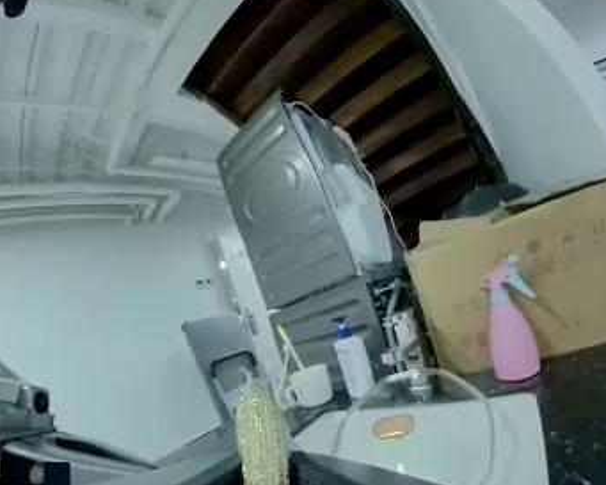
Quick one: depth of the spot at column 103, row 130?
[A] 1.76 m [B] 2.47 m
A
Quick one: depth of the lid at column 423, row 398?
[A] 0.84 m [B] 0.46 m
B
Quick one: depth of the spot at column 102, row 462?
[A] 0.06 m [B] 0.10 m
B
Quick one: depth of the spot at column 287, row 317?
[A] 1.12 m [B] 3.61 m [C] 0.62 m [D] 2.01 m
A
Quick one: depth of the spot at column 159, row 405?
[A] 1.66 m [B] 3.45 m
A
